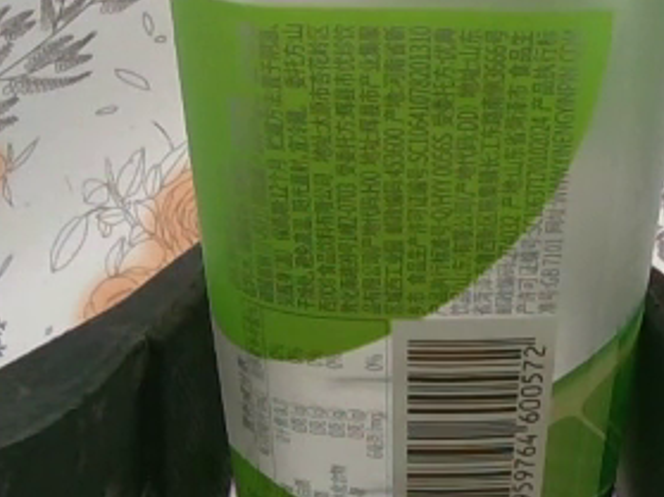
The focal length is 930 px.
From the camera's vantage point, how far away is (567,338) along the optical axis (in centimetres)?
9.8

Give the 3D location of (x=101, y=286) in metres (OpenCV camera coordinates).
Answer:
(-0.077, 0.012, 0.324)

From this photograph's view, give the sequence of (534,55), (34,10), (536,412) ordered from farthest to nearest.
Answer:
(34,10) > (536,412) > (534,55)

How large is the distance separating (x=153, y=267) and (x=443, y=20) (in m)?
0.255

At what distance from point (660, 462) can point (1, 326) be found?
26.7 cm

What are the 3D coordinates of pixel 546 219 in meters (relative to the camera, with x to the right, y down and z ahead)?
(0.021, -0.003, 0.090)

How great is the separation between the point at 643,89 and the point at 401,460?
49 millimetres

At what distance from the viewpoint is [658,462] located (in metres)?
0.102

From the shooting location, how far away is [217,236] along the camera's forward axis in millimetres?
100

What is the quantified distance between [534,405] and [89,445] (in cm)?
4.6

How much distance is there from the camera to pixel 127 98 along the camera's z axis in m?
0.320

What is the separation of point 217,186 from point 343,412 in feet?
0.094

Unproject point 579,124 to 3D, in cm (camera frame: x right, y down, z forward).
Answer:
(2.3, -1.2, 8.5)

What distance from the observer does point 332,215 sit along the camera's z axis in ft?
0.299

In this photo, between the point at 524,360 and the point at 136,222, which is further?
the point at 136,222

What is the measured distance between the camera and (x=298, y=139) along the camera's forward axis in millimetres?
88

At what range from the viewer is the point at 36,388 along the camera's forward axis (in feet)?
0.302

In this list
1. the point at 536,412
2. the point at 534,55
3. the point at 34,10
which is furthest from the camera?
the point at 34,10

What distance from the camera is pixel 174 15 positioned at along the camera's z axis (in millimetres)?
91

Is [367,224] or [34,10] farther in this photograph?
[34,10]

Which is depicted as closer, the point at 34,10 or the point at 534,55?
the point at 534,55

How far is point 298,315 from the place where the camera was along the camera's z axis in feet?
0.322

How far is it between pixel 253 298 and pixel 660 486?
0.048 metres
